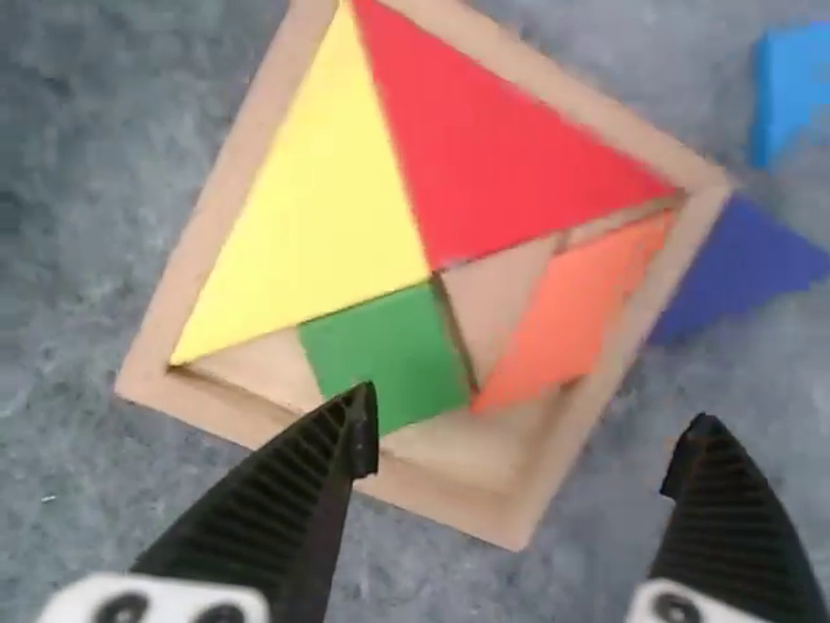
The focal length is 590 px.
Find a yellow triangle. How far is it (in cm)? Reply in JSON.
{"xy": [318, 221], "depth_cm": 14.2}
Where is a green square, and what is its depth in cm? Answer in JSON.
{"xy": [383, 357], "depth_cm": 14.9}
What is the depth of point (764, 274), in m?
0.162
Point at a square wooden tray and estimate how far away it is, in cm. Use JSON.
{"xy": [223, 214], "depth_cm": 14.0}
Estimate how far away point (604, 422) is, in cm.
17.3
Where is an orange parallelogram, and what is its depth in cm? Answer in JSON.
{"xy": [577, 313], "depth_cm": 15.5}
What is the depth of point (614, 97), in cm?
15.4
